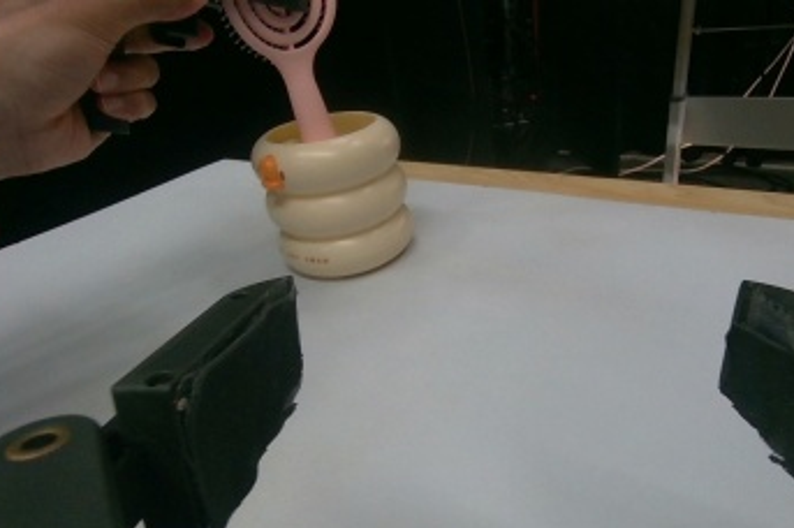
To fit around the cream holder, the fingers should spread 9.7 cm.
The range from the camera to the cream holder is 32.1 cm.
